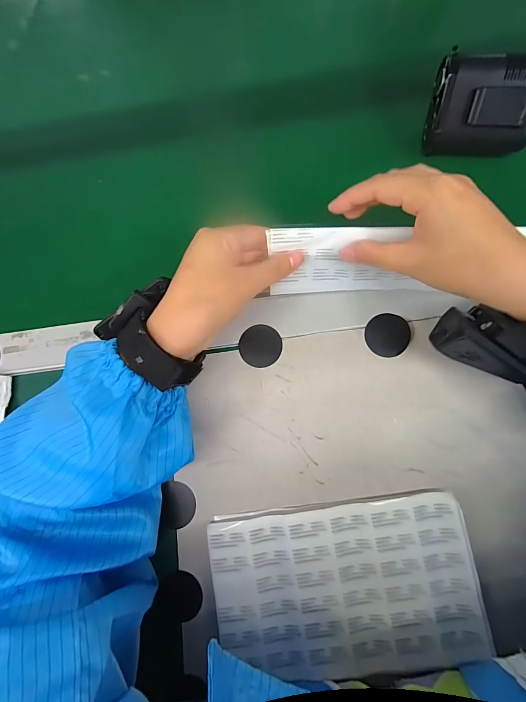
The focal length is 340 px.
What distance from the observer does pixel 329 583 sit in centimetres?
26.4

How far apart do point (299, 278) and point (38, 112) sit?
0.589 metres

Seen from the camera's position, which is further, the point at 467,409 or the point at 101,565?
the point at 467,409

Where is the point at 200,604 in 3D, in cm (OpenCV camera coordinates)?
(-5.2, 20.9, 28.1)

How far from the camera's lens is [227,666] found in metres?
0.187

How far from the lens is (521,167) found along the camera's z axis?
976mm

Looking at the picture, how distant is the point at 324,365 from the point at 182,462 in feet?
0.463

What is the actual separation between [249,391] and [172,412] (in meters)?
0.082

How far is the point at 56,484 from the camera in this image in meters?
0.213

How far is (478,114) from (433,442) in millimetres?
269

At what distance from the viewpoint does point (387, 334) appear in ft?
0.962

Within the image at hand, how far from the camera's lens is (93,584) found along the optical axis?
9.03 inches

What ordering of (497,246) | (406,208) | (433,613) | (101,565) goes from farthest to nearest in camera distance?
(433,613) > (101,565) > (406,208) > (497,246)

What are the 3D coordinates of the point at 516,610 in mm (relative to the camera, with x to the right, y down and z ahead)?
(192, 196, 257)

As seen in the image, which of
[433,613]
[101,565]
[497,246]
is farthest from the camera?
[433,613]

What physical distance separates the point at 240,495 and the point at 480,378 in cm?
22.2

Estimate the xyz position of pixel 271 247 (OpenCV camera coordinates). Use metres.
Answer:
(0.006, -0.074, 0.241)

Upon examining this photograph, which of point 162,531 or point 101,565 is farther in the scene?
point 162,531

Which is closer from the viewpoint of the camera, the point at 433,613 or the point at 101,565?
the point at 101,565

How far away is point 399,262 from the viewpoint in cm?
21.7

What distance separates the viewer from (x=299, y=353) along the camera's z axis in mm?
298

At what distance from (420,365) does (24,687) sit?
1.027 ft

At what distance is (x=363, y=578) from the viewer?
0.264 m
